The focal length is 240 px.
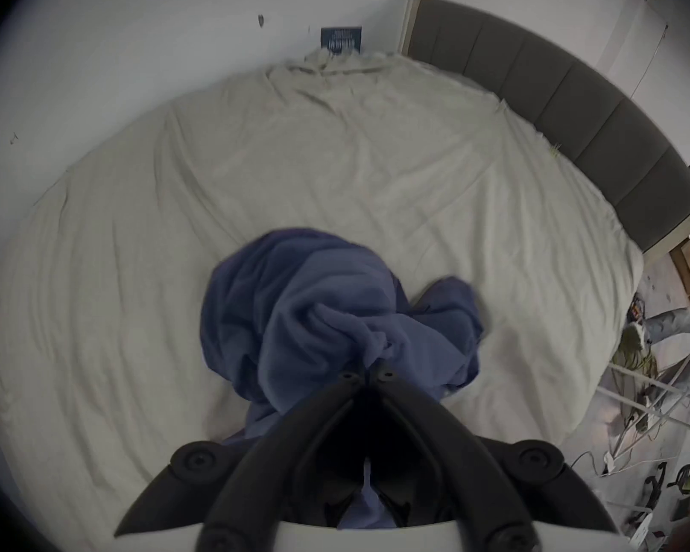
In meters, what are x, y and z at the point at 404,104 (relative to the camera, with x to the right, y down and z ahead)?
(0.131, -0.394, 0.454)

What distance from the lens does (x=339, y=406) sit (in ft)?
0.249

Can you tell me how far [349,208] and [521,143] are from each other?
1.596 ft

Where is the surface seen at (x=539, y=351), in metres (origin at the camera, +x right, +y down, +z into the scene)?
(0.257, 0.106, 0.245)

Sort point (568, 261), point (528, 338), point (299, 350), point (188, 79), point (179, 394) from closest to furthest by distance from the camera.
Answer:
point (299, 350)
point (179, 394)
point (528, 338)
point (568, 261)
point (188, 79)

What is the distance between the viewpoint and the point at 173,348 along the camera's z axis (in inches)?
8.61

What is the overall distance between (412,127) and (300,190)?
0.280m

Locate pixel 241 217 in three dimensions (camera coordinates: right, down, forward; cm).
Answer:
(-13.7, -7.4, 29.5)

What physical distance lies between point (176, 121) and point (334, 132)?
40.0cm

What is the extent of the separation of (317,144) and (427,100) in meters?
0.338

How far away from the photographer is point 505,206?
33.9 centimetres

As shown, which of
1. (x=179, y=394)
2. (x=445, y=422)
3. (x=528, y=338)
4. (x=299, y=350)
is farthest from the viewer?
(x=528, y=338)

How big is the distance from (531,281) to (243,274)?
380 millimetres

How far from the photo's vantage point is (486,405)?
219 millimetres

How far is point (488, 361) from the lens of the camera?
239mm

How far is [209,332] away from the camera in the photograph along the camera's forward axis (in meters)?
0.216

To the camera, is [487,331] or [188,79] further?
[188,79]

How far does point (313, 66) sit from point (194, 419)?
84.1cm

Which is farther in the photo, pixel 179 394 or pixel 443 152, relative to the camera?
pixel 443 152

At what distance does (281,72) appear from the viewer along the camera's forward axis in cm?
52.8

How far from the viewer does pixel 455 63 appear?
551 millimetres

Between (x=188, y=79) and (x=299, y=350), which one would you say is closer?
(x=299, y=350)

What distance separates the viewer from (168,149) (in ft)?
1.178
